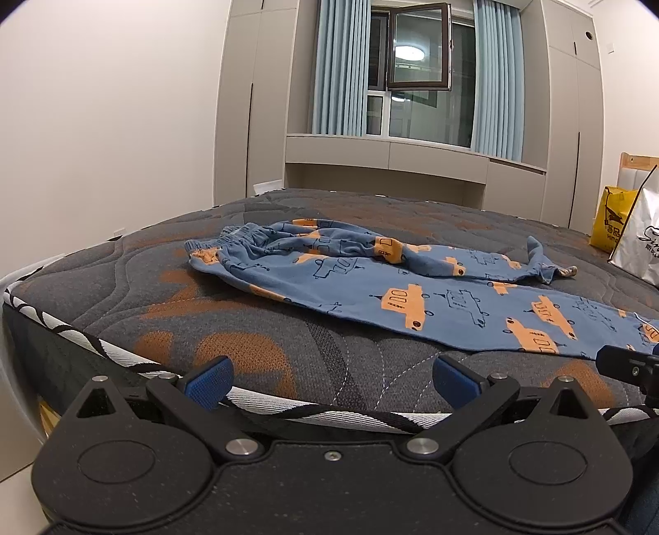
Query: Is it the dark grey quilted mattress at (x=288, y=346) or point (x=480, y=51) that's farther from the camera?
Result: point (x=480, y=51)
Query: how about point (x=323, y=54), is it farther than 3 meters from the camera
Return a boolean.
Result: false
Query: Tell me how far into the scene point (x=547, y=119) sits, measured from the camera. Give it in metres. Leave out the unit.
Result: 1.58
Query: What's the distance between point (x=547, y=119) and the dark grey quilted mattress at (x=288, y=346)? Give it in metres. Leave out the unit.
Result: 2.42
Query: Point (x=207, y=258) vs point (x=134, y=303): is the first one nearer the camera? Return a boolean.
Result: false
Query: What's the spatial distance between point (x=323, y=54) and point (x=480, y=51)? Give it in metres. Leave out the unit.
Result: 1.32
Query: How far from the camera would you say point (x=214, y=72) is? Give it in metres. Leave out the unit.
Result: 1.68
